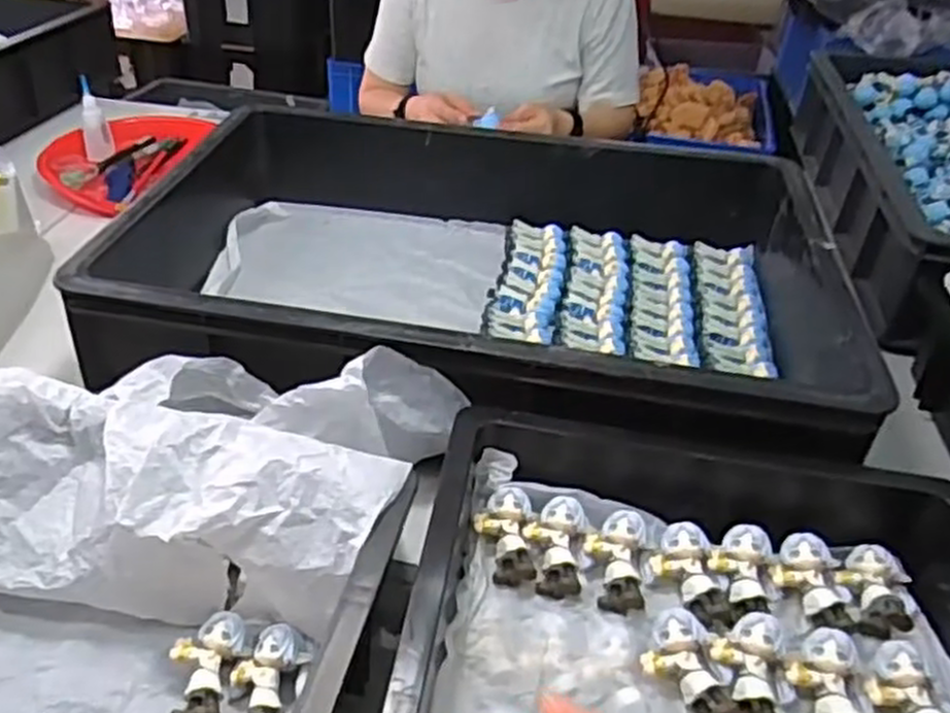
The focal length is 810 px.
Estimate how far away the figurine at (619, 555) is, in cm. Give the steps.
Edges: (618, 510), (614, 612)
True size ≈ 6.3 cm
Size in the image = √((618 - 614)² + (612 - 510)²) = 102 px
Depth = focal length · true size / size in the image = 810 · 6.3 / 102 = 50.0 cm
